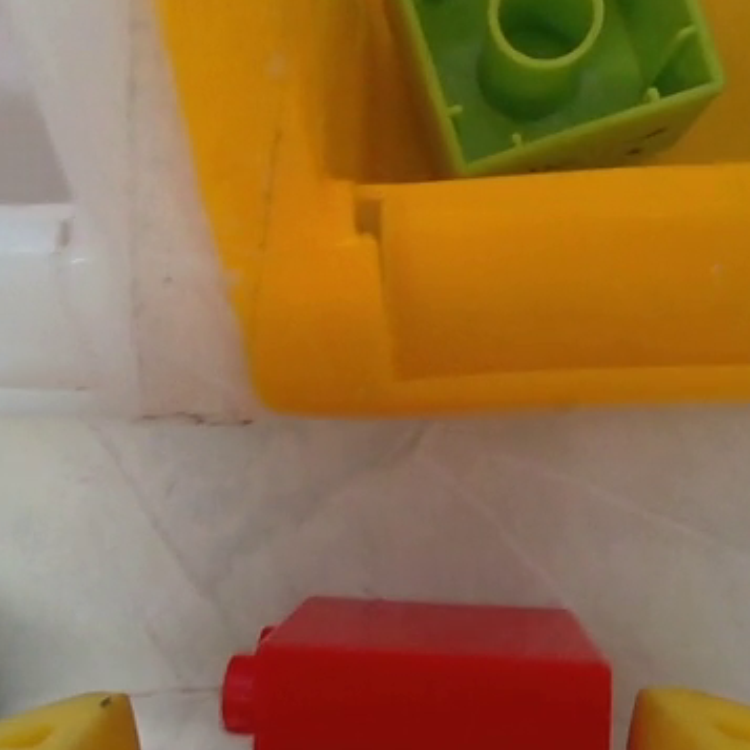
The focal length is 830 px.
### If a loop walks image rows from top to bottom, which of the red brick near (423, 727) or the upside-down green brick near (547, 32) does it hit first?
The upside-down green brick.

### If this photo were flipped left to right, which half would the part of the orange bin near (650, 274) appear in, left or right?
Left.

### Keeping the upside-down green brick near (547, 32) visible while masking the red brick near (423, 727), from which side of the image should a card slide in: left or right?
Left.

